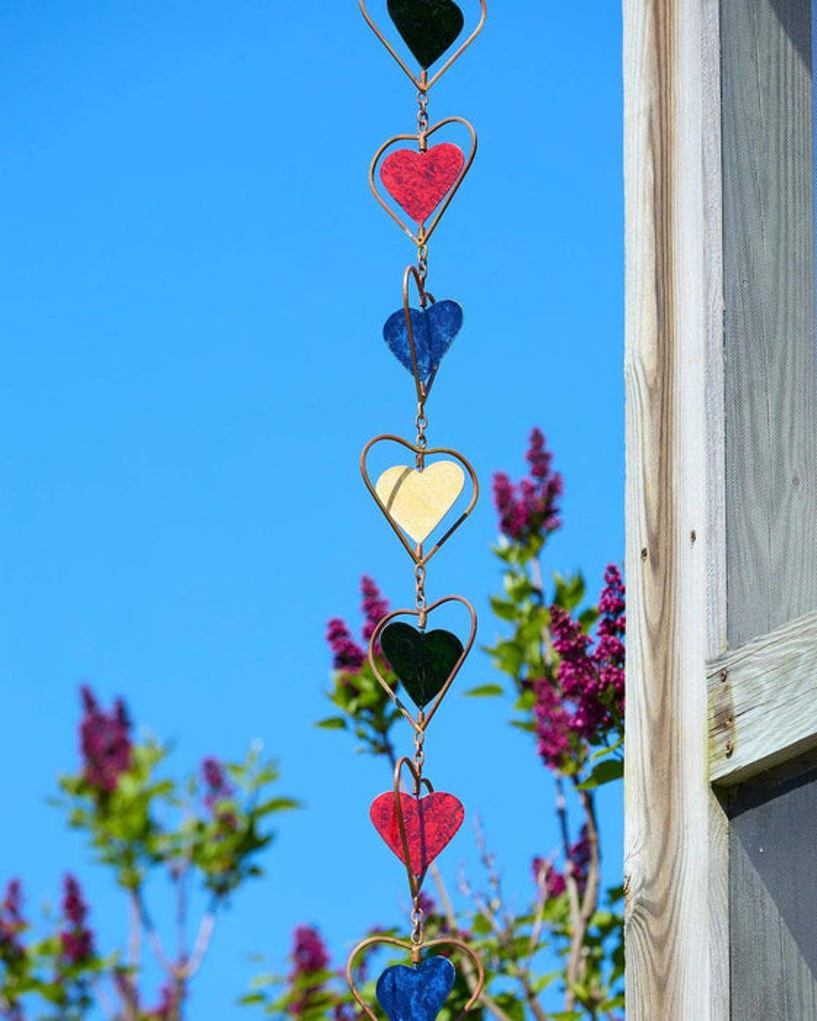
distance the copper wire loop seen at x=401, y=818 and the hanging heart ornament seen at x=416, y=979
Close to 0.11 m.
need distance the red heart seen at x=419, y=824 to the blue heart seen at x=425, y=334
My estimate is 0.39 m.
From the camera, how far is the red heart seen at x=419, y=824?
1.64 m.
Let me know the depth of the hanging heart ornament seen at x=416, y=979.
Close to 1.60 m.
